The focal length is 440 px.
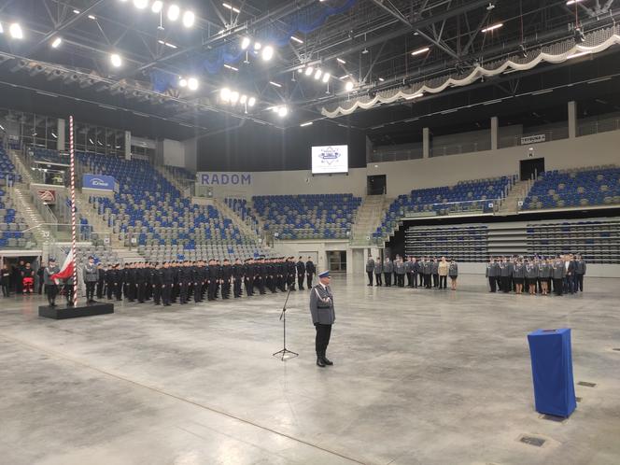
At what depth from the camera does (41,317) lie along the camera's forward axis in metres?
12.0

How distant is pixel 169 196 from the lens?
29.1 m

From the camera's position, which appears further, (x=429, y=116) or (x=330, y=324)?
(x=429, y=116)

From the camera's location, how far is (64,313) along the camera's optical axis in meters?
11.7

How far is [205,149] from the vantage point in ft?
112

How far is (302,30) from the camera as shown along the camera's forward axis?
14367 mm

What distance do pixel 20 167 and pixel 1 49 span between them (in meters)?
8.88

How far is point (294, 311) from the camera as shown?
1293cm

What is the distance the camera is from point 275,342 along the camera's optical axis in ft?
28.3

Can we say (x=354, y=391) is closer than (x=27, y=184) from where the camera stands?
Yes

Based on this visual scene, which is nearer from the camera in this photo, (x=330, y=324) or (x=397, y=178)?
(x=330, y=324)

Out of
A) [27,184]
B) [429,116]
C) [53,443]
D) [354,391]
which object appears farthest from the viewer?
[429,116]

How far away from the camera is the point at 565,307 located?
12570 mm

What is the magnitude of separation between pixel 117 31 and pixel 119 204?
35.6 feet

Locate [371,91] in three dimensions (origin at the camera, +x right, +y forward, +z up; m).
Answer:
(2.83, 20.47, 6.53)

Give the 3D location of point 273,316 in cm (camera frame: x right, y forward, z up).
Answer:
(-100, 1204, -227)

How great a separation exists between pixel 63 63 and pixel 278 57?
9.40 metres

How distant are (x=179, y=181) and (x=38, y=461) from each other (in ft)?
97.0

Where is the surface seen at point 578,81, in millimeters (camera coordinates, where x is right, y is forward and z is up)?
(14541, 24000, 8168)

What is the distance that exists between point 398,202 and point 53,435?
28440 mm

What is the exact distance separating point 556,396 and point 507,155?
26832 mm

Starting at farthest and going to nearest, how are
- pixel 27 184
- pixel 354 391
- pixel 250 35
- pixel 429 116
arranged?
1. pixel 429 116
2. pixel 27 184
3. pixel 250 35
4. pixel 354 391

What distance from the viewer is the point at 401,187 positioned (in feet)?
107
